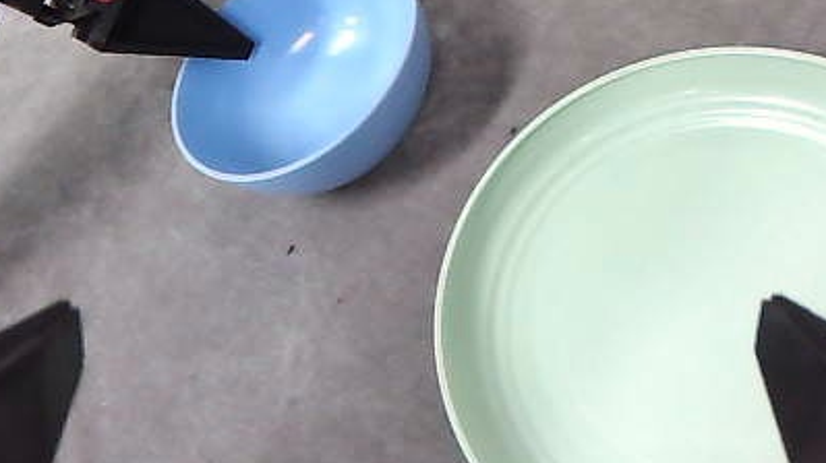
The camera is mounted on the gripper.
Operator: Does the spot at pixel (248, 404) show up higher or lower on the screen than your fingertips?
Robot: Lower.
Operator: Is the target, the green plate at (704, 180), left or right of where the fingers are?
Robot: Right.
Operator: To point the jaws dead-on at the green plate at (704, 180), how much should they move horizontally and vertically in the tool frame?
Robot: Right 11.1cm and down 8.8cm.
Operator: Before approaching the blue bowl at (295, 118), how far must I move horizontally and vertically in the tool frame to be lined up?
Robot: Left 6.5cm and down 10.9cm.
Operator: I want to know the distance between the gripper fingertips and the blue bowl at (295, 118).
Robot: 36.4cm.
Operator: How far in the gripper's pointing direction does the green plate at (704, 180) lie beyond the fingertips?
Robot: 22.5cm.
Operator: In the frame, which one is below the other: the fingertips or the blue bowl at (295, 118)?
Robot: The fingertips.
